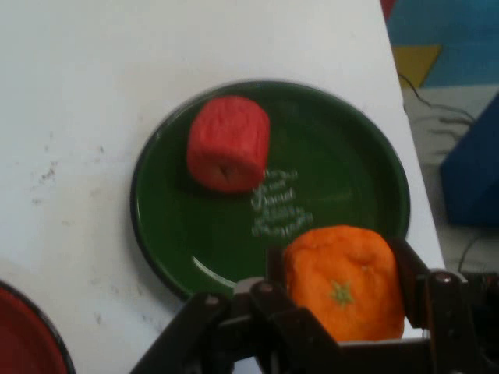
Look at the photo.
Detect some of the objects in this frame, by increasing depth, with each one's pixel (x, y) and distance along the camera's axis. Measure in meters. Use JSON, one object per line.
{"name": "red plate", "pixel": [30, 344], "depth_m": 0.325}
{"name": "red apple", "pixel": [229, 137], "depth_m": 0.361}
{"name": "green plate", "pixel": [329, 164], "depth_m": 0.423}
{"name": "blue box", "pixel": [470, 172], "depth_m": 0.966}

